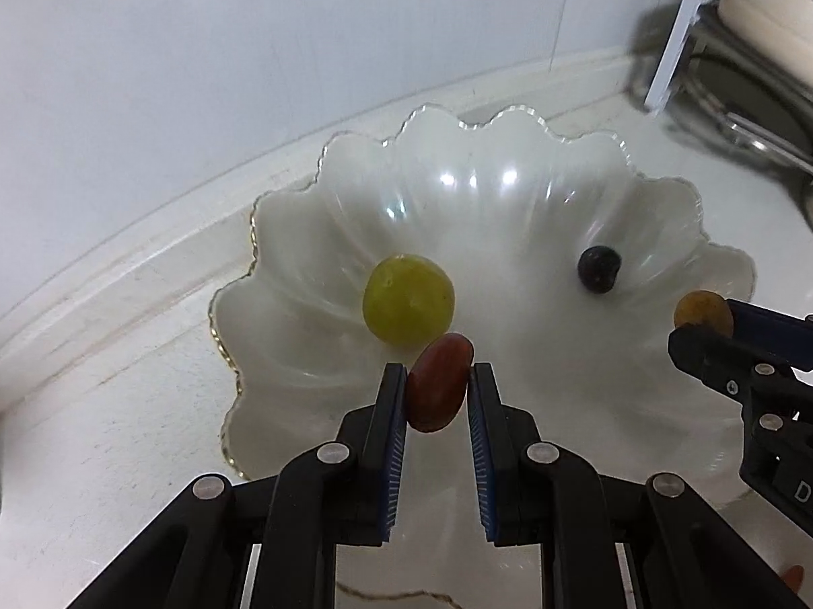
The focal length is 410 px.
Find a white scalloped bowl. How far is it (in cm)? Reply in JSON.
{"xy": [503, 203], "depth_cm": 26.9}
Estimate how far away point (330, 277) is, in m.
0.225
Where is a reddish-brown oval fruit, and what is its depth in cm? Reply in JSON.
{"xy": [435, 388], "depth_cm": 11.5}
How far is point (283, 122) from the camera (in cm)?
22.9
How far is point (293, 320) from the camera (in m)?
0.201
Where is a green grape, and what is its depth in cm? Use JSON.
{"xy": [409, 300], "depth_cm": 19.8}
